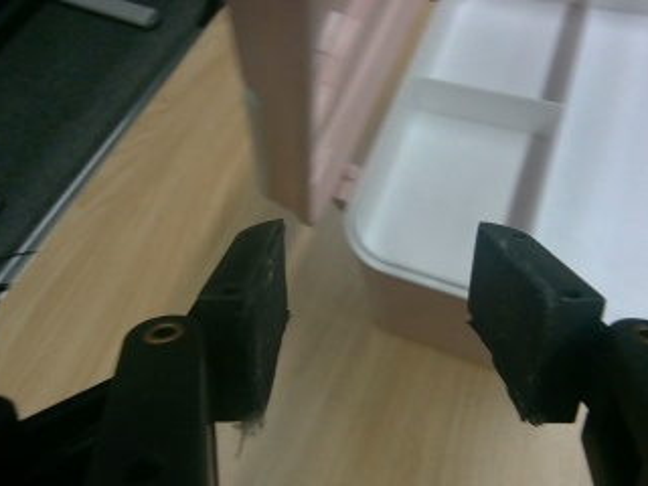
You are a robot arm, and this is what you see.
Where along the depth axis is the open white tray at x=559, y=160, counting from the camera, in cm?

approximately 22.3 cm

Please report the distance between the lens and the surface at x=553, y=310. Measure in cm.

approximately 7.2 cm

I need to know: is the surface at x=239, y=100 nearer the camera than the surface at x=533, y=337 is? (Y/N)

N

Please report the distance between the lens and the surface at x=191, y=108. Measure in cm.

approximately 42.3 cm

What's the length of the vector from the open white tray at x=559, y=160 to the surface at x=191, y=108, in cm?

approximately 33.1 cm

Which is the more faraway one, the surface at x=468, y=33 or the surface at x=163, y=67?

the surface at x=163, y=67

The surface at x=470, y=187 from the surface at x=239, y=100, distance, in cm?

approximately 26.7 cm

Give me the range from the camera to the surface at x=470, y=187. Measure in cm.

approximately 22.9 cm

